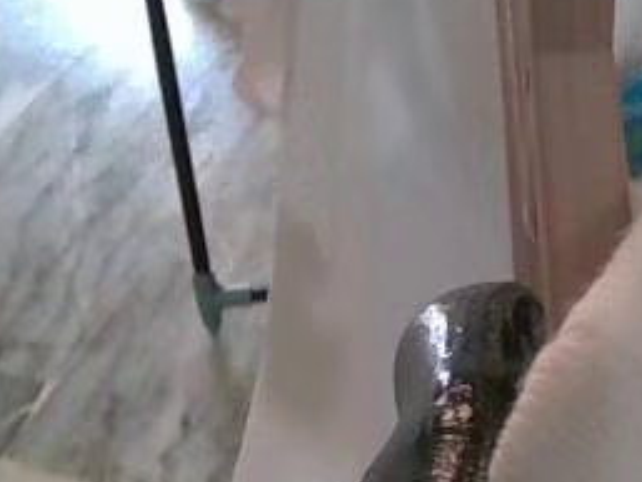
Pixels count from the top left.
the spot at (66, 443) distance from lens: 991mm
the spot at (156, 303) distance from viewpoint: 1109mm
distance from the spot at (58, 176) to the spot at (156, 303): 265mm
